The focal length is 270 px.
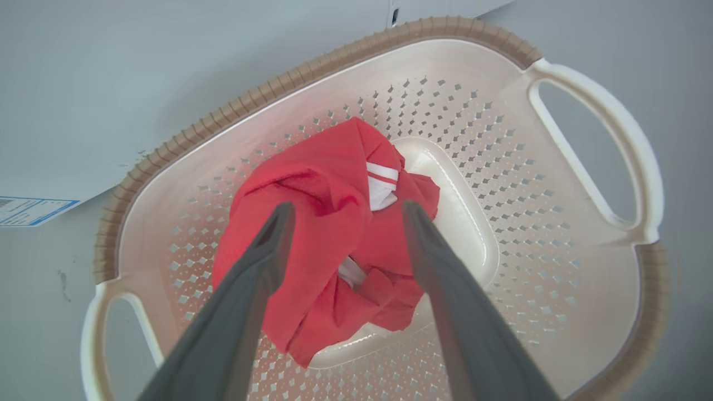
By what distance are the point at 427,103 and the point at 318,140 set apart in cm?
10.3

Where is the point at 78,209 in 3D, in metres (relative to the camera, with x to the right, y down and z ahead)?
(-0.352, 0.019, 0.335)

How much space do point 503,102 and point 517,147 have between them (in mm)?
38

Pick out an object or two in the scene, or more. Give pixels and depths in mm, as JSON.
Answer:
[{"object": "red clothes", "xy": [318, 189], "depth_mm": 169}, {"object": "cream perforated basket", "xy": [312, 78], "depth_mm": 167}]

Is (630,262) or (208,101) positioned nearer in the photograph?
(630,262)

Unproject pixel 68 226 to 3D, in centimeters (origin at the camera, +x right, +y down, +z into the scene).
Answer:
(-36.8, 4.2, 33.6)

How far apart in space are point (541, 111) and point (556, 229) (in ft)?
0.297

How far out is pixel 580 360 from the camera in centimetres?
15.4

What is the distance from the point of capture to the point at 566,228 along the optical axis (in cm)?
19.3

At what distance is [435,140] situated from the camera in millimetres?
283

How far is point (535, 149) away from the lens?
0.195 metres

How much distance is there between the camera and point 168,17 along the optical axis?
0.488 feet

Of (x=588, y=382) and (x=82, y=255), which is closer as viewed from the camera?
(x=588, y=382)

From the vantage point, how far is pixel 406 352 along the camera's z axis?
0.832 feet

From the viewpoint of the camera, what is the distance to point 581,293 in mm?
182

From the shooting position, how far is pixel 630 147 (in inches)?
5.34

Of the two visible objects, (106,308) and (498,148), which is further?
(498,148)

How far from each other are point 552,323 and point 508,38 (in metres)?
0.196
